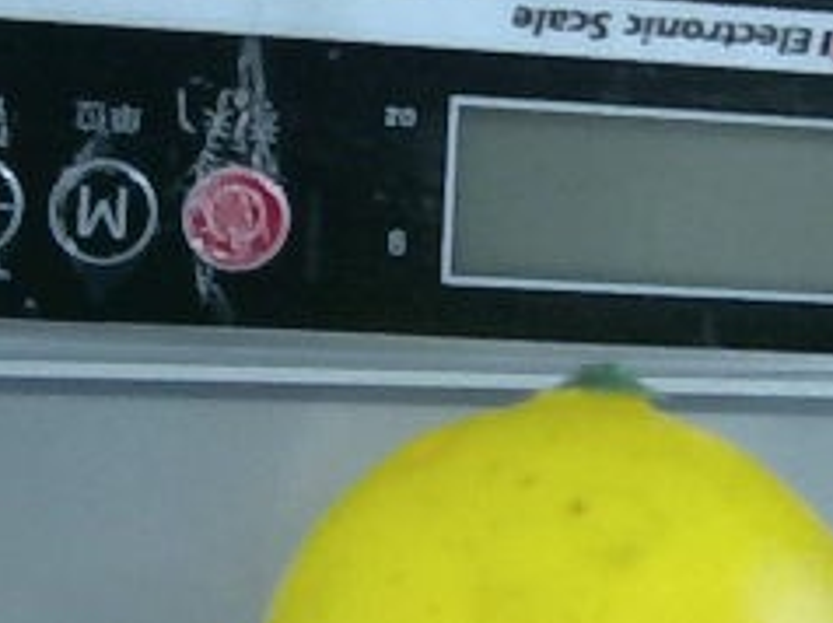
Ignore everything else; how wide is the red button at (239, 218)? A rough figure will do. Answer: 0.01 metres.
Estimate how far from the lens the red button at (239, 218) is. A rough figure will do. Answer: 0.18 metres.
